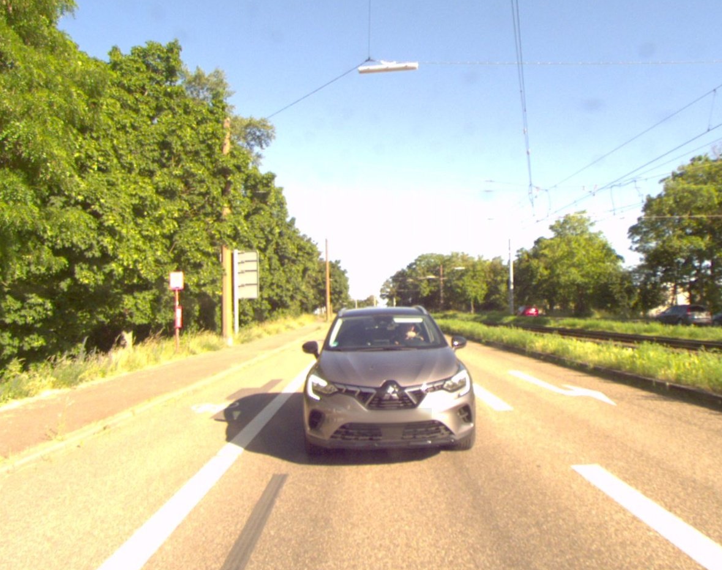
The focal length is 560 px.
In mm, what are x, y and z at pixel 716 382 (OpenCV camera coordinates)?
(5205, 1447, 8066)

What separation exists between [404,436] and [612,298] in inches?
2529

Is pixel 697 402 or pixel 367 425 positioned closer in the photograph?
pixel 367 425

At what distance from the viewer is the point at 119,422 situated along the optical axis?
331 inches

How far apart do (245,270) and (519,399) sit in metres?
22.9

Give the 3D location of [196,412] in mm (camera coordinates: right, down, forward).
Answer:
(-2861, 2229, 9583)

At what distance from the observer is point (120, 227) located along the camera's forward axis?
39.4ft

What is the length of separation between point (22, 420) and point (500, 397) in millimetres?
8029

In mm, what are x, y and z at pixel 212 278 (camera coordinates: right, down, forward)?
(-6235, -217, 23440)

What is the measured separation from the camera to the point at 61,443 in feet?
23.3

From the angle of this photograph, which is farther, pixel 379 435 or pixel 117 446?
pixel 117 446

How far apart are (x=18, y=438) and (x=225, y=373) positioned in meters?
7.49

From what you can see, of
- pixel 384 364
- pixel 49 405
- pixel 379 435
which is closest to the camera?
pixel 379 435

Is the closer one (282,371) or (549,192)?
(282,371)

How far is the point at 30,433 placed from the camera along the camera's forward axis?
7.92 metres

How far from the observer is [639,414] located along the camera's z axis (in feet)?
26.6

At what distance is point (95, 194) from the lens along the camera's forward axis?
11.7 m

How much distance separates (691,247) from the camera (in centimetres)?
4617

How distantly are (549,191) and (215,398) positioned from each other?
1953cm

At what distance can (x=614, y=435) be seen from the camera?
6.95 metres

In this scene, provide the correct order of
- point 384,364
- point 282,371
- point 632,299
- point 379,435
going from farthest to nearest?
point 632,299 → point 282,371 → point 384,364 → point 379,435

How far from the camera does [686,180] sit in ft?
139

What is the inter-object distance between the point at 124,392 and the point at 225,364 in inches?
232
